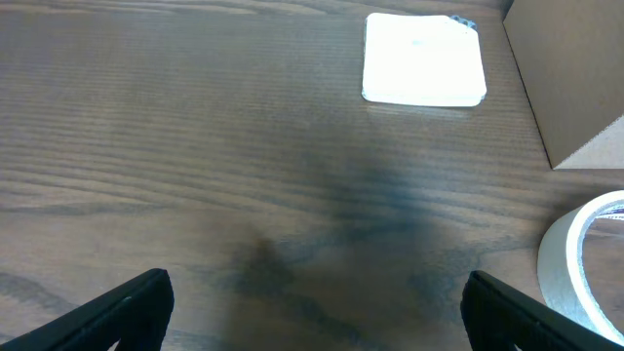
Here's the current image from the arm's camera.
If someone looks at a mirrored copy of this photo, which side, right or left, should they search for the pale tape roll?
left
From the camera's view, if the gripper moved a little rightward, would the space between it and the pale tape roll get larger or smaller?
smaller
